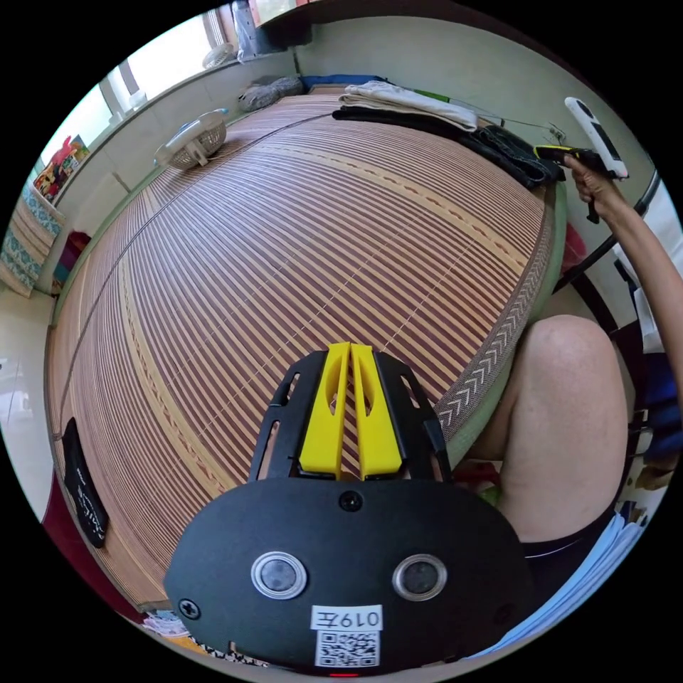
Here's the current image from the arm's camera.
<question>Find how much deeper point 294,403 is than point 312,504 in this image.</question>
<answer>About 4.0 cm.</answer>
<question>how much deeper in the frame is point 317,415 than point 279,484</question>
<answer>It's 3.1 cm farther away.</answer>
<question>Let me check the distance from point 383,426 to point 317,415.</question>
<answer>Estimated: 2.7 cm.</answer>
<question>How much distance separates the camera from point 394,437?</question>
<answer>That's 7.2 cm.</answer>
